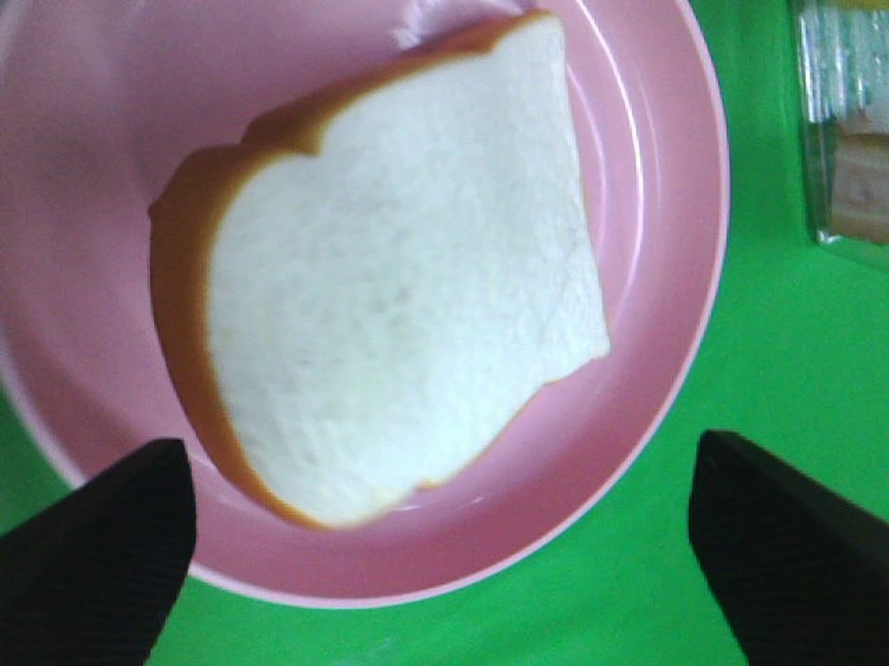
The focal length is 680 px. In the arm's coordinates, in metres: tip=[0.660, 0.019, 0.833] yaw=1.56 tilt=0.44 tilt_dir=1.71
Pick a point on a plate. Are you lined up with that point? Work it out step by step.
Plate: pixel (118, 86)
Where the gripper would land: (304, 323)
Error right in the picture: about -0.042 m
Error up in the picture: about 0.065 m
Picture right, in the arm's axes = (cos(yaw), sin(yaw)) = (cos(1.56), sin(1.56)) = (0.011, 1.000)
Picture up, in the arm's axes = (-sin(yaw), cos(yaw)) = (-1.000, 0.011)
Move = error right * picture right + error up * picture up = -0.042 * (0.011, 1.000) + 0.065 * (-1.000, 0.011) = (-0.065, -0.041) m
Goal = tip + move = (0.660, 0.019) + (-0.065, -0.041) = (0.595, -0.022) m
Length of the move = sqrt((-0.065)^2 + (-0.041)^2) = 0.077 m
Lined up (within 0.02 m)? 0.077 >= 0.02, so no
